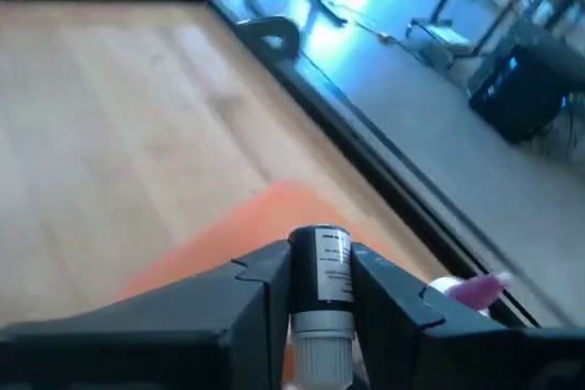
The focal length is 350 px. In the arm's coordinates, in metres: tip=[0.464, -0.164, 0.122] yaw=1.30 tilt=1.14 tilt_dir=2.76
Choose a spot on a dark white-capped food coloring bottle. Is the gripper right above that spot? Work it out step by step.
Dark white-capped food coloring bottle: at (322, 270)
Where the gripper would land: (323, 255)
Error right in the image ≈ -0.005 m
Error up in the image ≈ -0.013 m
Image right, in the arm's axes = (cos(yaw), sin(yaw)) = (cos(1.30), sin(1.30)) = (0.267, 0.964)
Image up, in the arm's axes = (-sin(yaw), cos(yaw)) = (-0.964, 0.267)
Move = error right × image right + error up × image up = -0.005 × (0.267, 0.964) + (-0.013) × (-0.964, 0.267) = (0.011, -0.008) m
Target = tip + move = (0.464, -0.164) + (0.011, -0.008) = (0.475, -0.172) m
Distance to move = √(0.011² + (-0.008)²) = 0.014 m
Lined up (within 0.02 m)? 0.014 < 0.02, so yes
